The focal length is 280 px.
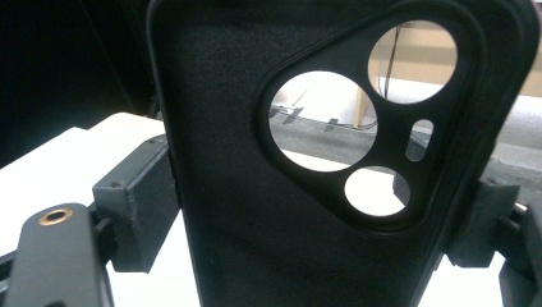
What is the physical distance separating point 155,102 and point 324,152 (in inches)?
38.04

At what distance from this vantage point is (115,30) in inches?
50.72

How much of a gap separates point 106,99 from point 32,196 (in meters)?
1.05

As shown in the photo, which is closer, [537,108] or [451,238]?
[451,238]

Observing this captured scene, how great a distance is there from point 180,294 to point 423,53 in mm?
1364

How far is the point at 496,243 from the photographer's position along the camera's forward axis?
76 millimetres

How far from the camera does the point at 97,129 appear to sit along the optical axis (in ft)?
1.97

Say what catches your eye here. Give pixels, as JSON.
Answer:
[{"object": "phone case", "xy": [269, 192]}]

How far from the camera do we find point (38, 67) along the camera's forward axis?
3.464 ft

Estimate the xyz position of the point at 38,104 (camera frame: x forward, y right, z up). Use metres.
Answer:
(1.079, -0.906, 0.197)

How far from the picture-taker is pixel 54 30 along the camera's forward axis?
107.8 cm

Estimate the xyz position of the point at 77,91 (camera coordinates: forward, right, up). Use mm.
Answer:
(1206, -844, 276)

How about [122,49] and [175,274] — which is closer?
[175,274]

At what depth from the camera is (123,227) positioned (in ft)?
0.24

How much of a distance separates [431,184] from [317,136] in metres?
1.55

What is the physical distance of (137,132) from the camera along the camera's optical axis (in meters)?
0.58

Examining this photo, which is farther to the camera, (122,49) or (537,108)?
(537,108)

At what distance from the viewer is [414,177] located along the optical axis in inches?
2.97
